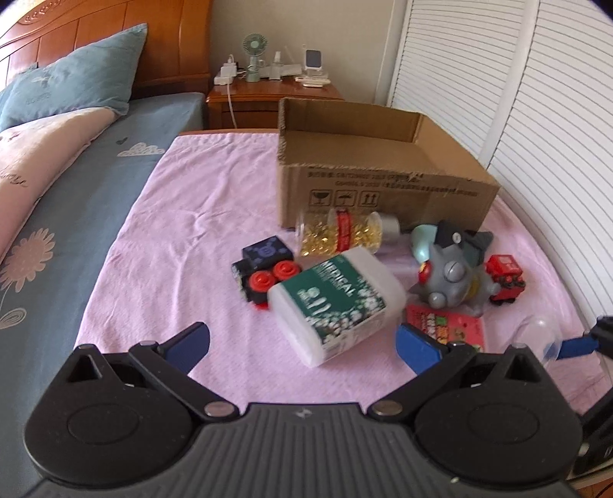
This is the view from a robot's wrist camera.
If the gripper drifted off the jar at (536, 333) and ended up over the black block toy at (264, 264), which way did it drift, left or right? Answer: Left.
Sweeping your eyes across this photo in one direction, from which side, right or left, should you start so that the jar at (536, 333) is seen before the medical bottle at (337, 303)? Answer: Right.
